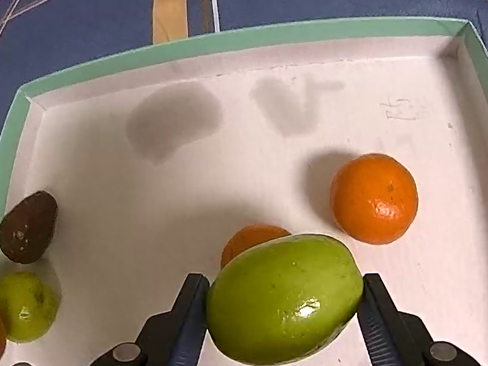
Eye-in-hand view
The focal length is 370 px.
### Going left to right through the image, is the orange near x=372, y=200 the first of the orange near x=372, y=200 and the brown avocado-like fruit near x=27, y=229 you would count?
1) no 2) yes
1) no

### If y increases upward from the bottom of the image, is the y of the orange near x=372, y=200 minus the y of the green fruit near x=289, y=294 positive or negative?
1) negative 2) positive
2) positive

### To set a cup down right next to the orange near x=372, y=200, which side of the image should it go on, left or right?
1) right 2) left
1) right

### Pulled directly away from the camera, would the brown avocado-like fruit near x=27, y=229 lead the way ahead of the green fruit near x=289, y=294?
1) no 2) yes
2) yes

### Rotate the picture so its right edge becomes the top. Is the brown avocado-like fruit near x=27, y=229 now above or below the green fruit near x=289, y=294?
1) below 2) above
1) below

